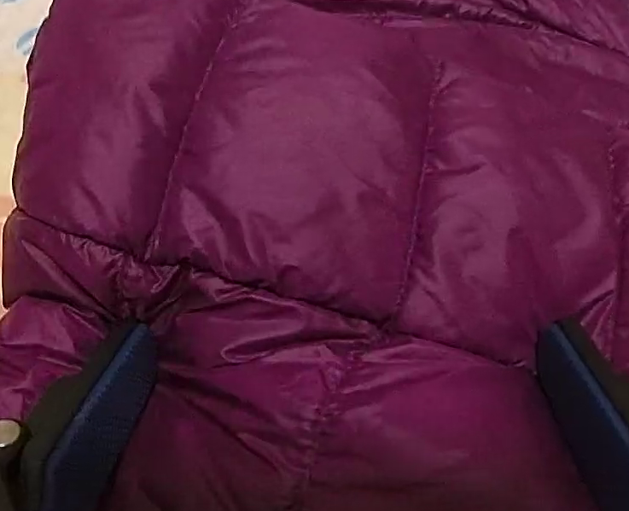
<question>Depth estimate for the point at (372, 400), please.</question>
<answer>Roughly 11.1 cm.</answer>
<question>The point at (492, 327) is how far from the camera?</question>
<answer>The camera is 12.1 cm from the point at (492, 327).</answer>
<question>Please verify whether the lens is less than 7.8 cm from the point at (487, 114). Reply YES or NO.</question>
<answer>NO</answer>
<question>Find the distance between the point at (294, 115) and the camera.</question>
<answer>13.1 cm from the camera.</answer>
